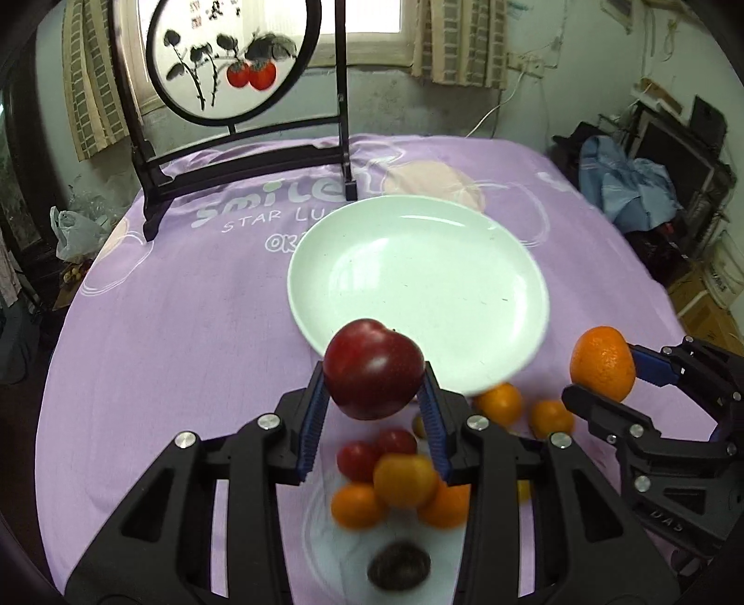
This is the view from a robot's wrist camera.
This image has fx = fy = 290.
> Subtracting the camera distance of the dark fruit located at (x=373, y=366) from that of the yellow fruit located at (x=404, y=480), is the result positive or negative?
positive
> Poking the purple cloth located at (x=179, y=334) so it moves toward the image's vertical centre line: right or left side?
left
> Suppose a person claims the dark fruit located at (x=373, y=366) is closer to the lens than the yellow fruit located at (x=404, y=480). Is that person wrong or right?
right
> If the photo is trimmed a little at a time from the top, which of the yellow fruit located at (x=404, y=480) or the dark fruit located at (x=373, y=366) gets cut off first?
the dark fruit
